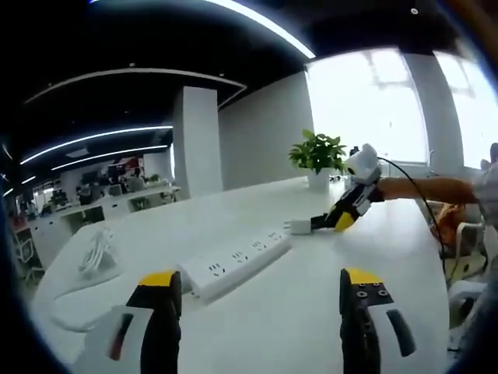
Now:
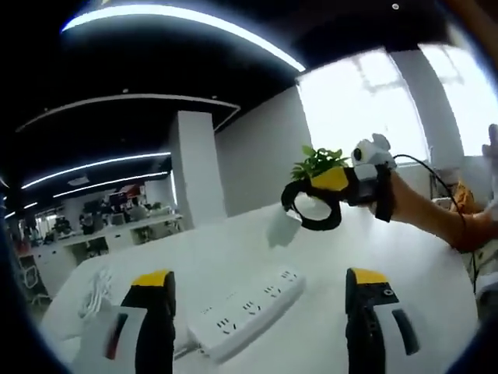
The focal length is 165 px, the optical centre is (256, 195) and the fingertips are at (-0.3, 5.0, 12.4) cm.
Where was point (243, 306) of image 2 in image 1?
[232, 255]
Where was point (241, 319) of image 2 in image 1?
[230, 265]
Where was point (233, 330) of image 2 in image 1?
[222, 273]
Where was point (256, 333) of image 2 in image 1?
[244, 278]
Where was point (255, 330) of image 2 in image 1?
[243, 276]
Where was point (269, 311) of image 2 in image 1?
[257, 261]
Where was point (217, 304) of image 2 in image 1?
[208, 253]
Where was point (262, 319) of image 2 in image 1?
[250, 267]
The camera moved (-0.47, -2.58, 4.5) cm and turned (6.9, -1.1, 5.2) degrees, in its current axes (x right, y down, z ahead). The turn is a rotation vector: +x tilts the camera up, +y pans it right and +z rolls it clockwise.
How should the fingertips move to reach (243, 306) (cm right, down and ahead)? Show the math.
Match in image 1: (232, 255)
Lens distortion: too large to triangulate
Depth ≈ 18.6 cm
Right of the camera ≈ -1.9 cm
Down from the camera ≈ 15.0 cm
Offset = (right, down, depth) - fingertips = (-1.9, 15.0, 18.6) - (-0.3, 5.0, 12.4) = (-1.6, 10.0, 6.2) cm
Between the fingers? no
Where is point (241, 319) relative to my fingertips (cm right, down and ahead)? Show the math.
Match in image 1: (230, 265)
Lens distortion: too large to triangulate
Depth ≈ 16.5 cm
Right of the camera ≈ -1.9 cm
Down from the camera ≈ 15.6 cm
Offset = (right, down, depth) - fingertips = (-1.9, 15.6, 16.5) - (-0.3, 5.0, 12.4) = (-1.6, 10.6, 4.1) cm
Between the fingers? no
